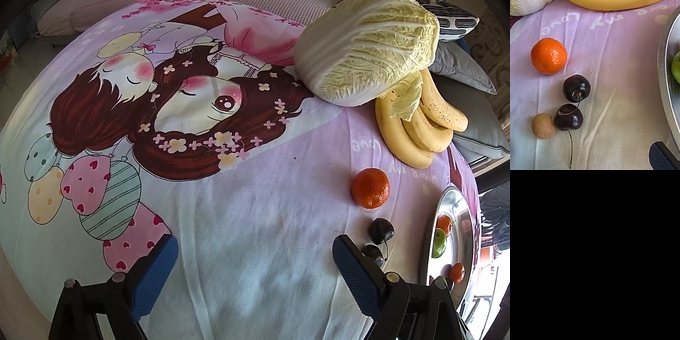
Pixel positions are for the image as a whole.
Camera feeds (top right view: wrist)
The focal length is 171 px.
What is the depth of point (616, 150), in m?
0.142
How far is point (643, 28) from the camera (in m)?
0.177
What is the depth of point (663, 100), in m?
0.119
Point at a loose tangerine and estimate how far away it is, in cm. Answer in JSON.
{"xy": [549, 56], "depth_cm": 16.6}
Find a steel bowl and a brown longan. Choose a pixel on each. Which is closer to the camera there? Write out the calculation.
Steel bowl: at (666, 74), depth ≈ 12.6 cm
Brown longan: at (543, 126), depth ≈ 15.3 cm
Compare the depths: 12.6 < 15.3
Answer: steel bowl
